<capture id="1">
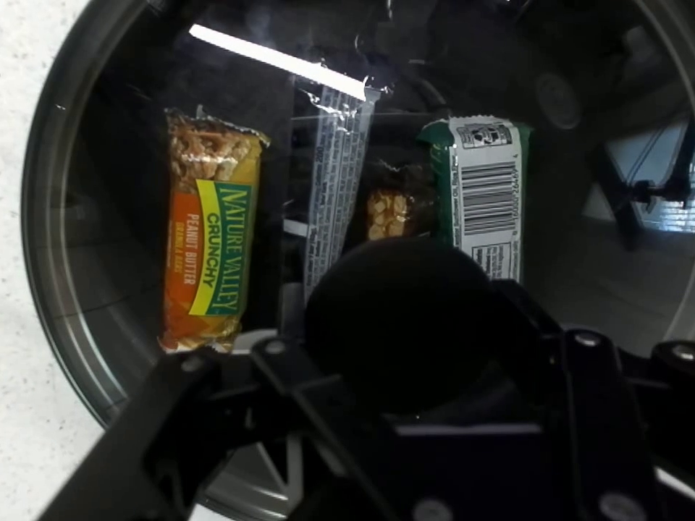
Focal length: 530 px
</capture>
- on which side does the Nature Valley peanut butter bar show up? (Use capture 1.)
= left
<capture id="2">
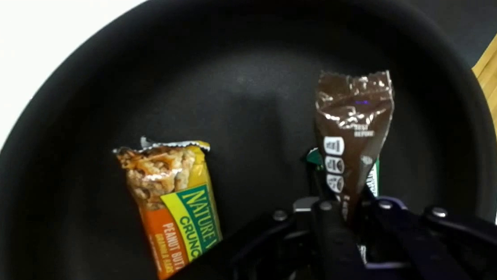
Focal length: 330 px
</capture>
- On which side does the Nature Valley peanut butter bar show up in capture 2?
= right
